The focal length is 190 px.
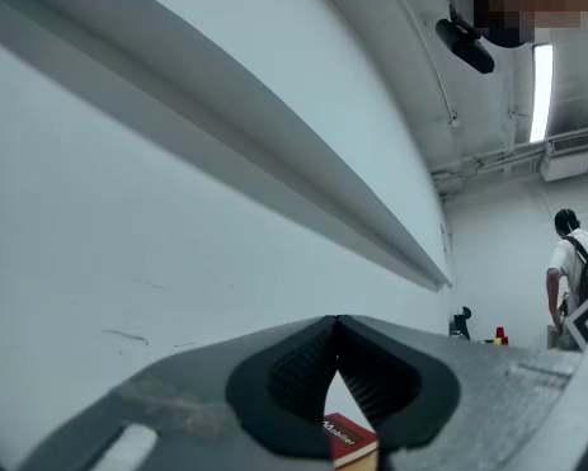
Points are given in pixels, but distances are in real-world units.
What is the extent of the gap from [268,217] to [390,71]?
1873 mm

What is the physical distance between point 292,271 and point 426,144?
7.857 feet

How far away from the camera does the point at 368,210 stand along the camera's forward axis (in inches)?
27.03

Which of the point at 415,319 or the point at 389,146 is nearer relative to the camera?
the point at 389,146

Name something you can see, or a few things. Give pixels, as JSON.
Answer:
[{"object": "red book", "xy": [349, 443]}]

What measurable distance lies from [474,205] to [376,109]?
9.189 feet

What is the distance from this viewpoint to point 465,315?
1787 millimetres

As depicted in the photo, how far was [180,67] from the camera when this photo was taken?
0.290m

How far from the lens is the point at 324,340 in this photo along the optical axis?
0.094 meters

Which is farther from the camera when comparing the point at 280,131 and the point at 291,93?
the point at 280,131

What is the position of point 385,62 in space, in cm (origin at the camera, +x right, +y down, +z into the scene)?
(75.4, -154.6, 118.1)

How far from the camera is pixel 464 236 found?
7.370 feet

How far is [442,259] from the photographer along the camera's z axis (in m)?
1.589

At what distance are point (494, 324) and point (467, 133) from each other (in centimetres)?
262.2

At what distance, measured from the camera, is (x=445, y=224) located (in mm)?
2277

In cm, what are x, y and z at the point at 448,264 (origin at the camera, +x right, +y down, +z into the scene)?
(203.0, 43.9, 204.0)

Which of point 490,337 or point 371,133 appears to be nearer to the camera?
point 371,133

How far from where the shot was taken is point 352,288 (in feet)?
2.250
